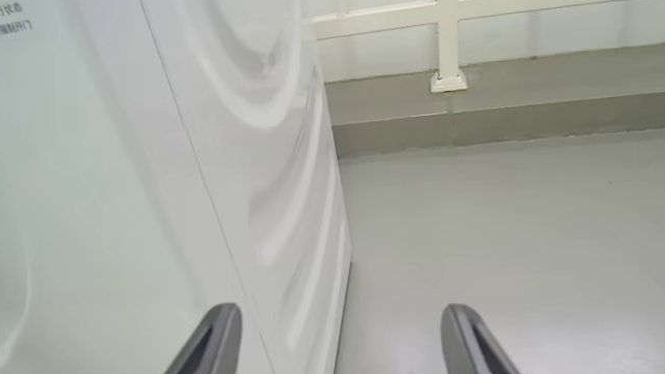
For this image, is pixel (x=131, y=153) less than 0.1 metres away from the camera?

No

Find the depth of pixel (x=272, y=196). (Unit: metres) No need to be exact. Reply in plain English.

Pixel (x=272, y=196) is at a depth of 0.40 metres.

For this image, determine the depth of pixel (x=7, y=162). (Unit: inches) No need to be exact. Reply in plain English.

Pixel (x=7, y=162) is at a depth of 9 inches.

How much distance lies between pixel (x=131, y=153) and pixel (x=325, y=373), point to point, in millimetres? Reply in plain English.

The segment joining pixel (x=131, y=153) and pixel (x=325, y=373) has a length of 390 millimetres.

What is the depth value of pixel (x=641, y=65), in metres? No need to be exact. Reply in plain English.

From the lens, pixel (x=641, y=65) is about 1.01 metres away.

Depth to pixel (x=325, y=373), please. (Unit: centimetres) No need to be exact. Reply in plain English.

Looking through the camera, pixel (x=325, y=373) is about 54 centimetres away.

